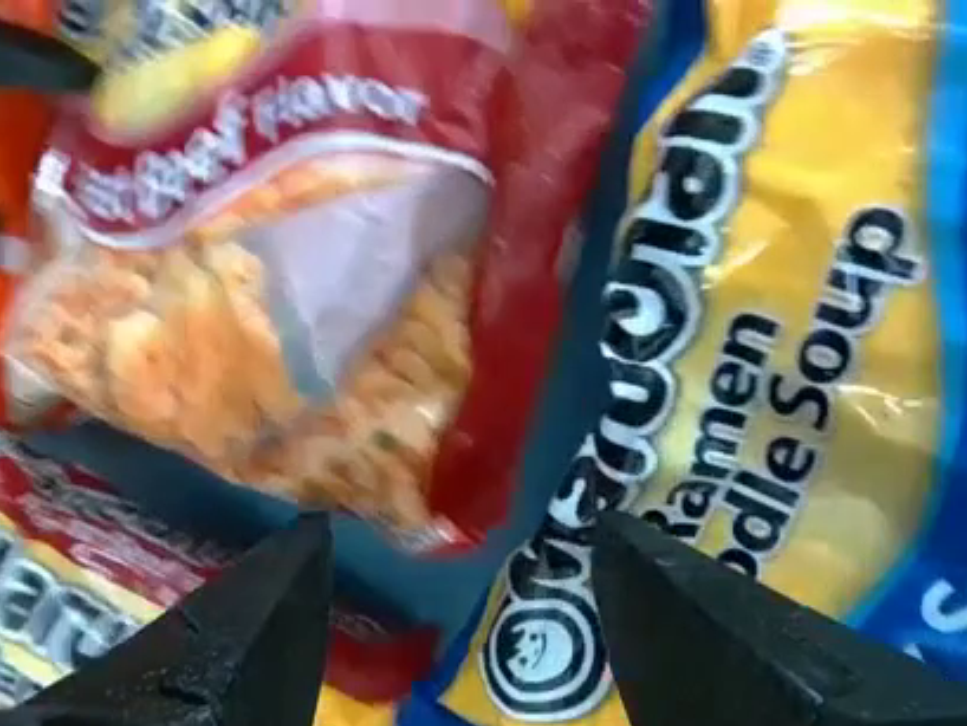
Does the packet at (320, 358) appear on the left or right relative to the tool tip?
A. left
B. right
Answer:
A
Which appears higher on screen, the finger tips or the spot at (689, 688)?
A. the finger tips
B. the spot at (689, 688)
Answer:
A
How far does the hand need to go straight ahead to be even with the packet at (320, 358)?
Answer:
1.9 cm
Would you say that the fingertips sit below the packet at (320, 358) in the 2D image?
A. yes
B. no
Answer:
A
